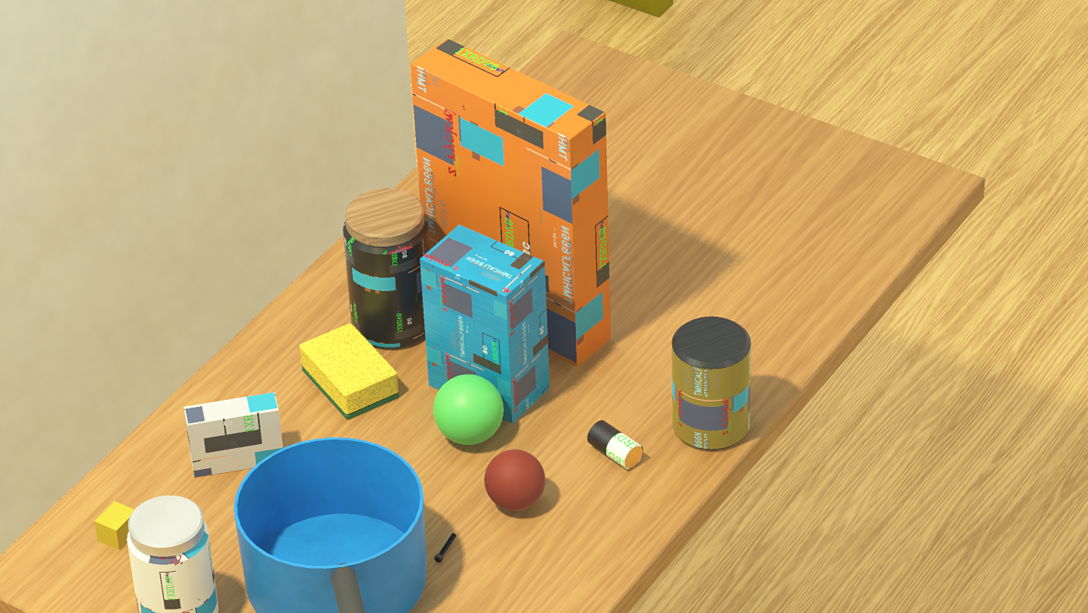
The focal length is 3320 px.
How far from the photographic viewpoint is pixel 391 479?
3038 mm

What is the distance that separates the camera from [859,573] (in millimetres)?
4337

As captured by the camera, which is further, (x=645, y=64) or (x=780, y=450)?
(x=780, y=450)

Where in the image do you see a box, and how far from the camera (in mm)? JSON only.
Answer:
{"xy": [519, 180], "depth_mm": 3146}

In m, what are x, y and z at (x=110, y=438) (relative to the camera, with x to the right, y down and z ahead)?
(-0.468, 0.142, 3.587)

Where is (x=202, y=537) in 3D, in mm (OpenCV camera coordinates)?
(-301, 203, 2926)

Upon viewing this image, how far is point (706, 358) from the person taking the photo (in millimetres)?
3080

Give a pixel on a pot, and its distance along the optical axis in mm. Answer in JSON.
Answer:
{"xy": [332, 530], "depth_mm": 3073}

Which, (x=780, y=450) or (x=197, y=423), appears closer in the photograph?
(x=197, y=423)

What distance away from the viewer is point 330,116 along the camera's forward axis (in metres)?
3.755

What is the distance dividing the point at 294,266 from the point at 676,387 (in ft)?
2.635

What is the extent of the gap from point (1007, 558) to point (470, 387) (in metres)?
1.421

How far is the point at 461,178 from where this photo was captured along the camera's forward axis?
3.204m

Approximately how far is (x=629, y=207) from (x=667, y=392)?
290 millimetres

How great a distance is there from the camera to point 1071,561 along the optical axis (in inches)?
170.96

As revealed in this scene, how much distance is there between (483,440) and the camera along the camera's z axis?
314.3 centimetres

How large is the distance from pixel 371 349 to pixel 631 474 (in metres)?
0.291

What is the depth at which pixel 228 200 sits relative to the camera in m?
3.628

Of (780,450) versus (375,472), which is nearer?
(375,472)
